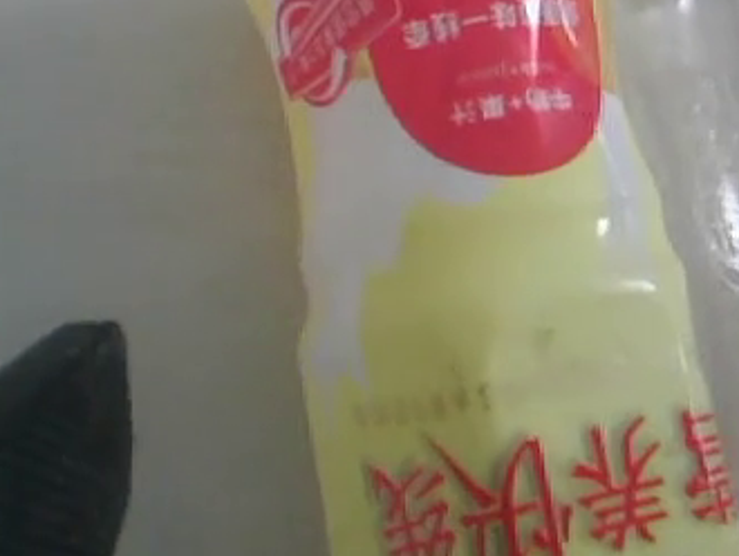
1. how far from the bottle located at column 536, row 534 are the gripper tips right now
(Unit: meters)
approximately 0.028 m
